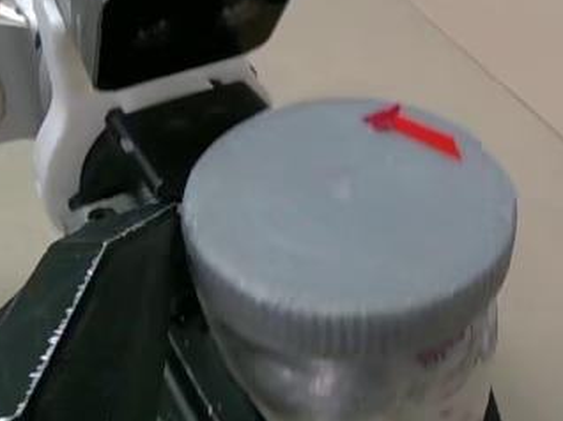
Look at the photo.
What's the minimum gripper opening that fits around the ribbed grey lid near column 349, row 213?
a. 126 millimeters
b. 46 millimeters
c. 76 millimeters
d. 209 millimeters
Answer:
b.
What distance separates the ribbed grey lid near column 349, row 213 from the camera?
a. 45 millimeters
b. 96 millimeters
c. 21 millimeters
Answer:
b.
